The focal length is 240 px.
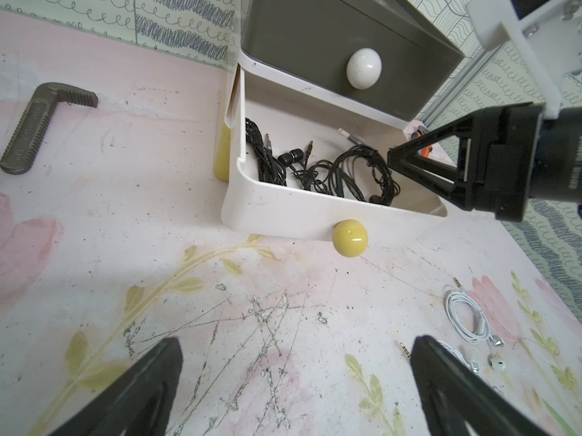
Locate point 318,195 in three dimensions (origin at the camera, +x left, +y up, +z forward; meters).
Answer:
(-0.019, 0.015, 0.169)

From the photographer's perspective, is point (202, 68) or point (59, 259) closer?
point (59, 259)

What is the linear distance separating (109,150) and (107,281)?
142 millimetres

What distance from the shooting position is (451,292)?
0.370 meters

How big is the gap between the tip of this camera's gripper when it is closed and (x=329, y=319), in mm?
185

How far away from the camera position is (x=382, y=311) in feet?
0.991

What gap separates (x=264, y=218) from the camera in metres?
0.183

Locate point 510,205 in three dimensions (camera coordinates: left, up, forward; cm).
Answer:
(-14.2, 0.7, 15.4)

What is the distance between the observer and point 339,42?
7.78 inches

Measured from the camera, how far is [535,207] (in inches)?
22.90

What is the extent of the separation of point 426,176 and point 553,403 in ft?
1.278

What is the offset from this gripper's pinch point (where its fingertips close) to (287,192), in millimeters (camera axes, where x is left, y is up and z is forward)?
(5, 64, 65)

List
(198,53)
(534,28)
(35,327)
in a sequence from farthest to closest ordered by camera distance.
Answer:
1. (198,53)
2. (35,327)
3. (534,28)

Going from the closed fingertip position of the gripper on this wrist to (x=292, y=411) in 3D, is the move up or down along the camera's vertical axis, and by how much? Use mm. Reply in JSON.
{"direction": "down", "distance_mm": 105}

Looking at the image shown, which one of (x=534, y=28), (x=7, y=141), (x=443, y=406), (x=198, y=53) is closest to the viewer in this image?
(x=443, y=406)

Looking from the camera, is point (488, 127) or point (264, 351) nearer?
point (488, 127)

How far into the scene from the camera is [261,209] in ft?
0.569

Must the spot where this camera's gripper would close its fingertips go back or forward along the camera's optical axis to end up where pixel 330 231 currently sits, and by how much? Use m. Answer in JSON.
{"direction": "forward", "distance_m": 0.115}

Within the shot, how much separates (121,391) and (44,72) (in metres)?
0.390

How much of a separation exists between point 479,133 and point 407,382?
0.244 meters

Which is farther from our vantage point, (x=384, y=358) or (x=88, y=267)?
(x=384, y=358)

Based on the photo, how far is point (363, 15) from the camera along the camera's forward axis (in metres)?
0.184

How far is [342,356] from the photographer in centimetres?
25.3

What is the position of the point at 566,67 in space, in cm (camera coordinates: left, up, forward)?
(-16.6, 8.5, 14.1)

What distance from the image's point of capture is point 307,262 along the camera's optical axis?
0.975ft

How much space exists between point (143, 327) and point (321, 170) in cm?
21.3

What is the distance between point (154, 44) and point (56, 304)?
1.391ft
